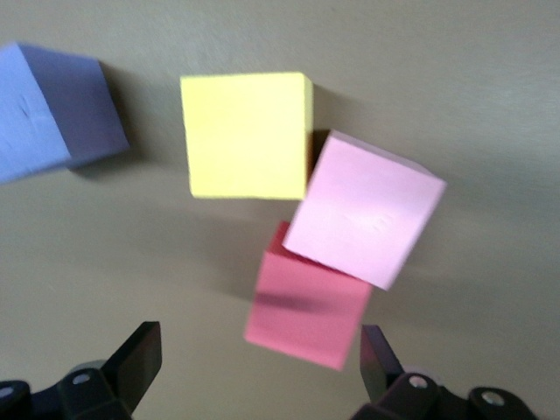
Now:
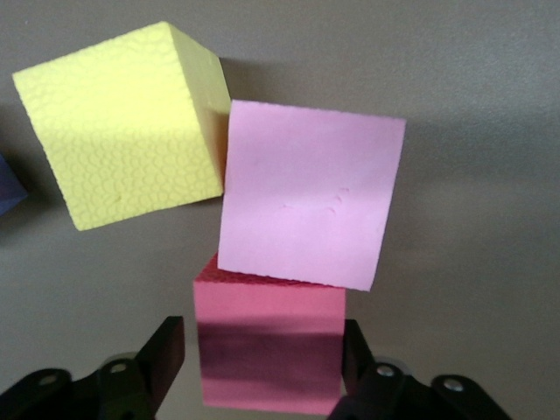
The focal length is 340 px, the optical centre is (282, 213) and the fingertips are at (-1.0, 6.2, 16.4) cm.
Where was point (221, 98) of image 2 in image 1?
[311, 119]
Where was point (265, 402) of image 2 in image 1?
[290, 347]
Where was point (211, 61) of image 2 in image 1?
[311, 91]
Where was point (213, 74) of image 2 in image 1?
[311, 102]
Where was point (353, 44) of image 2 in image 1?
[420, 96]
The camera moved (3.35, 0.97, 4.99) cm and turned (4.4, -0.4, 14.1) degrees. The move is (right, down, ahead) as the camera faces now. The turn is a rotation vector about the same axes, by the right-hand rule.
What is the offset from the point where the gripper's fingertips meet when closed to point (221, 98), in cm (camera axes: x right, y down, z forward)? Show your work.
In image 1: (311, 119)
Lens distortion: small
With the camera's turn undone = (311, 119) rotated by (-4.4, 0.4, -14.1) degrees = (293, 142)
Disparity in x = 293 - 221 = 72 px
Pixels from centre = 293 - 282 = 11 px
Depth = (focal length * move right - pixels from centre * move ahead) / disparity = (340 * 3.35 - 11 * 4.99) / 72 = (1139 - 54.89) / 72 = 1084.11 / 72 = 15.1 cm
Right of the camera = (x - centre x) * depth / focal length = (221 - 282) * 15.1 / 340 = -2.7 cm
Down from the camera = (y - centre y) * depth / focal length = (98 - 213) * 15.1 / 340 = -5.1 cm
Offset = (right, down, depth) - fingertips = (-2.7, -5.1, 15.1) - (-1.0, 6.2, 16.4) = (-1.7, -11.3, -1.3) cm
Would the fingertips close on that exact spot? no
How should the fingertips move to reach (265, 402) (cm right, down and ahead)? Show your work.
In image 1: (290, 347)
Lens distortion: small
With the camera's turn undone = (290, 347) rotated by (-4.4, 0.4, -14.1) degrees = (329, 371)
Disparity in x = 329 - 265 = 64 px
Pixels from centre = 329 - 282 = 47 px
Depth = (focal length * move right - pixels from centre * move ahead) / disparity = (340 * 3.35 - 47 * 4.99) / 64 = (1139 - 234.53) / 64 = 904.47 / 64 = 14.1 cm
Right of the camera = (x - centre x) * depth / focal length = (265 - 282) * 14.1 / 340 = -0.7 cm
Down from the camera = (y - centre y) * depth / focal length = (402 - 213) * 14.1 / 340 = 7.8 cm
Offset = (right, down, depth) - fingertips = (-0.7, 7.8, 14.1) - (-1.0, 6.2, 16.4) = (0.3, 1.6, -2.3) cm
Would the fingertips close on that exact spot? maybe
